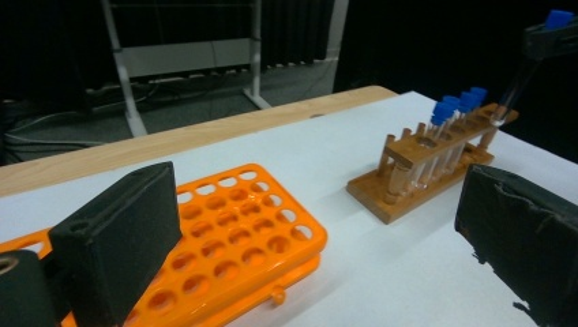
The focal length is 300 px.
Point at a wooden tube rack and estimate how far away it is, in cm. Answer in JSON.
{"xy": [382, 188], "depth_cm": 35.3}
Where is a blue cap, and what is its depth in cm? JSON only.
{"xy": [559, 18], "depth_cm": 26.6}
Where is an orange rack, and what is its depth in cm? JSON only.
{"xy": [250, 247], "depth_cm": 22.8}
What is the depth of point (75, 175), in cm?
37.6
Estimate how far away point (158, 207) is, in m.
0.080
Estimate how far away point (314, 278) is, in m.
0.266
